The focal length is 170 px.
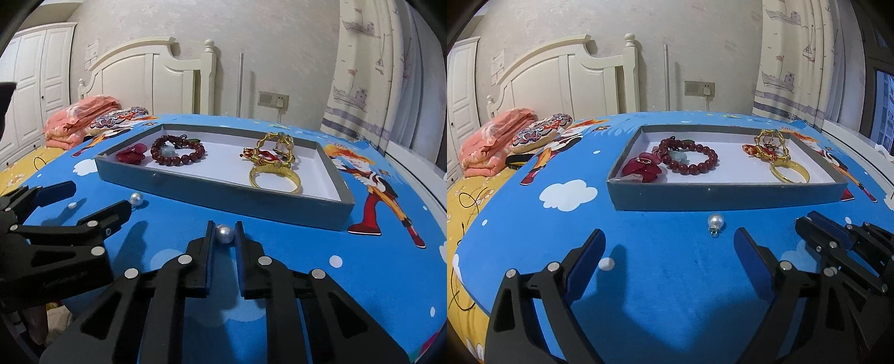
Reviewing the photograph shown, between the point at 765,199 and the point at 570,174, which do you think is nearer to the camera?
the point at 765,199

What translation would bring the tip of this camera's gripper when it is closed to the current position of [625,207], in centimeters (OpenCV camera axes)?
(-4.1, -1.3, 2.7)

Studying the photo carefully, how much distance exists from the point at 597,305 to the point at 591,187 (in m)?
0.140

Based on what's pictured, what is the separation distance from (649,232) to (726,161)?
0.496 ft

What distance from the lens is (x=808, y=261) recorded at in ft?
0.323

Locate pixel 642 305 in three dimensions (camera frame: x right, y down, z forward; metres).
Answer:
(-0.017, 0.075, 0.088)

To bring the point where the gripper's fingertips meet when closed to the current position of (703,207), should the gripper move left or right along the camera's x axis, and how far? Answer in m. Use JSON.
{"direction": "right", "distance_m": 0.031}

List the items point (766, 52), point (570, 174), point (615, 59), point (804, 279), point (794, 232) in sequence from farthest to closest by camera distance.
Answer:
1. point (615, 59)
2. point (766, 52)
3. point (570, 174)
4. point (794, 232)
5. point (804, 279)

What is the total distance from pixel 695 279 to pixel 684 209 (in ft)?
0.220

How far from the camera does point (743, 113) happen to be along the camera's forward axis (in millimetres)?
934

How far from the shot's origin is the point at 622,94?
87.7 centimetres

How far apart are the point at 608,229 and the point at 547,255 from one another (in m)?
0.063

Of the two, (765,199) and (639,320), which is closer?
(639,320)

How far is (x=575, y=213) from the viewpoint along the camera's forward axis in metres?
0.155

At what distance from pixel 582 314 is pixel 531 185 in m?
0.214

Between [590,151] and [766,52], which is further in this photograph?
[766,52]

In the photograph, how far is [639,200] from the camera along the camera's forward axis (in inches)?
5.90

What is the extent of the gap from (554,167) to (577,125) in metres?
0.253

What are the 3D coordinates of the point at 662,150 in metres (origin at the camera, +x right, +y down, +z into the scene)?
(-0.009, -0.043, 0.217)

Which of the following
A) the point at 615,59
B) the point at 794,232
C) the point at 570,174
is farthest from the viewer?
the point at 615,59

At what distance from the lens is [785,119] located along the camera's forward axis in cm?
61.2

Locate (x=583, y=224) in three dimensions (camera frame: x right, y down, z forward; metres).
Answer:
(-0.081, 0.038, 0.144)

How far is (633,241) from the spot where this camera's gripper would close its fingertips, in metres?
0.030

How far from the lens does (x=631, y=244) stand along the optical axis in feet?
0.421

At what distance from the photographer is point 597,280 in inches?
3.94

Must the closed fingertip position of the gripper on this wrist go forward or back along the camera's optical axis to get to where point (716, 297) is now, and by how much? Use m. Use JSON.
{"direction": "back", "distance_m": 0.040}

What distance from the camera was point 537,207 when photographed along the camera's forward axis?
0.161 m
